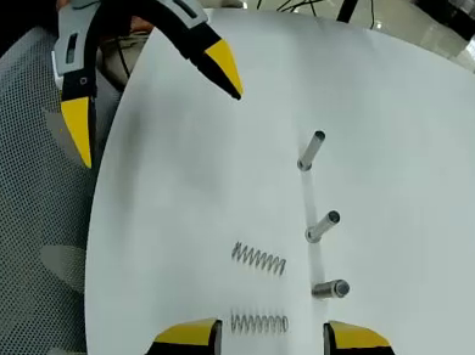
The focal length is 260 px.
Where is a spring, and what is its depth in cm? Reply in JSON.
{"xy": [245, 254], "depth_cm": 24.9}
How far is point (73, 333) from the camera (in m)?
0.200
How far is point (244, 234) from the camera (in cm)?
25.7
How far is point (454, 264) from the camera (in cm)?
28.3
